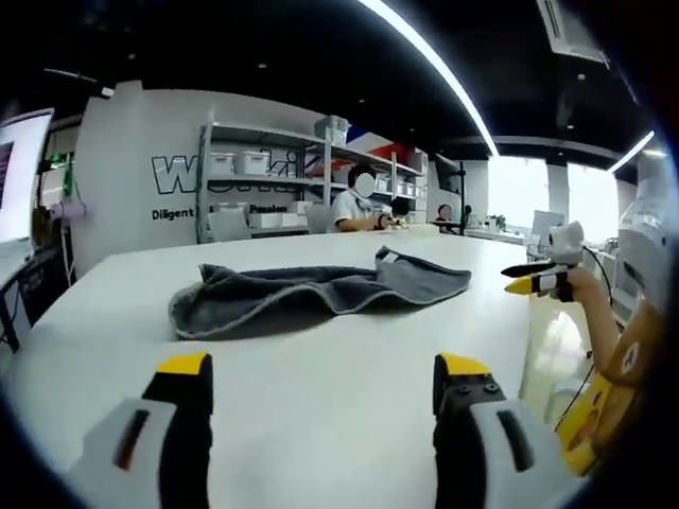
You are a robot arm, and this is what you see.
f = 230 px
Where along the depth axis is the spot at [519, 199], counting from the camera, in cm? 465
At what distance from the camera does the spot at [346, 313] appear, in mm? 378
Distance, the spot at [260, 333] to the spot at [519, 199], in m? 7.07
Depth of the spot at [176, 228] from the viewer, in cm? 251
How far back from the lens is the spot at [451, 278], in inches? 21
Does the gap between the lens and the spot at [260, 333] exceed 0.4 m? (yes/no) no
